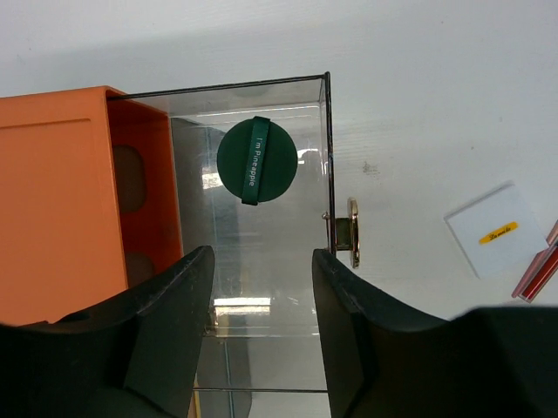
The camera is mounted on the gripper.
Q1. How far does the camera sit from point (172, 388)? No need to be exact.
A1. Point (172, 388) appears at a camera distance of 9 centimeters.

Q2. Find the real distance, not the image one, between point (423, 203) and point (85, 306). No need to be exact.
A2. Point (423, 203) and point (85, 306) sit about 33 centimeters from each other.

Q3. Please determine whether point (423, 203) is closer to the camera than point (182, 319). (yes/no)
A3. No

Q4. How much farther off is point (49, 53) than point (139, 182)? No need to be exact.
A4. The range offset of point (49, 53) beyond point (139, 182) is 17 centimeters.

